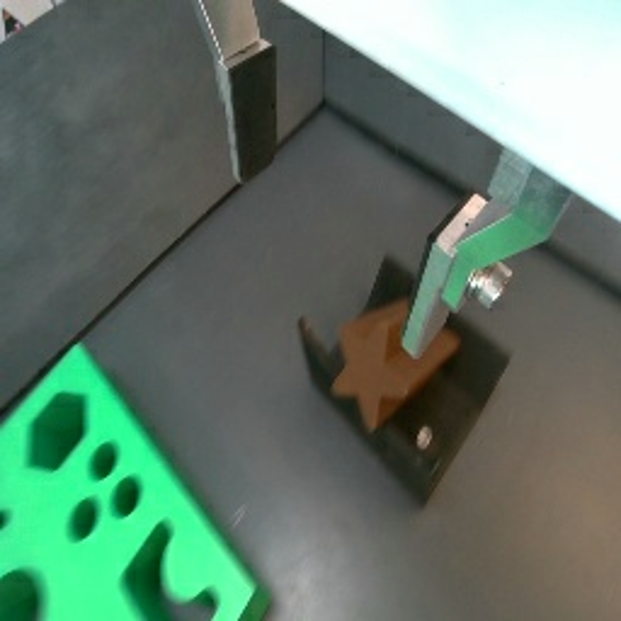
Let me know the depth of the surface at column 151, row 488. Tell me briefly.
Close to 0.270 m.
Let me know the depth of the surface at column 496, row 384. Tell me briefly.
Close to 0.292 m.
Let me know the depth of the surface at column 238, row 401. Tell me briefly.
Close to 0.346 m.
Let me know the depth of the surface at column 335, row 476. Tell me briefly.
Close to 0.304 m.
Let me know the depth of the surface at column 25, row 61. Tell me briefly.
Close to 0.369 m.
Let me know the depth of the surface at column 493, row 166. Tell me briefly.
Close to 0.379 m.
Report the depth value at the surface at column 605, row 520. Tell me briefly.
Roughly 0.262 m from the viewpoint.
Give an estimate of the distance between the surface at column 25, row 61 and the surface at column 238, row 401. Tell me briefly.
Best guess: 0.326 m.
